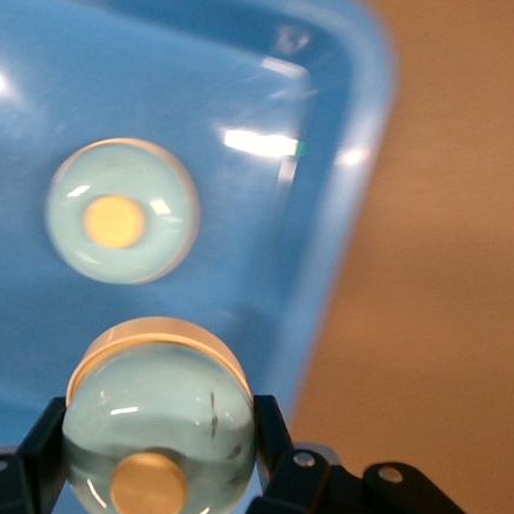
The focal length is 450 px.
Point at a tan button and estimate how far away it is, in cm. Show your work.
Location: (149, 486)
Endpoints: (111, 489), (186, 489)
Apparent span = 186 - 111 = 75 px
Physical span ≈ 1.9 cm
Distance = focal length · physical span / apparent span = 450 · 1.9 / 75 = 11.4 cm
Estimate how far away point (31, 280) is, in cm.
21.1
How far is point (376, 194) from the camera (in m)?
0.213
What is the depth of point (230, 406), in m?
0.125
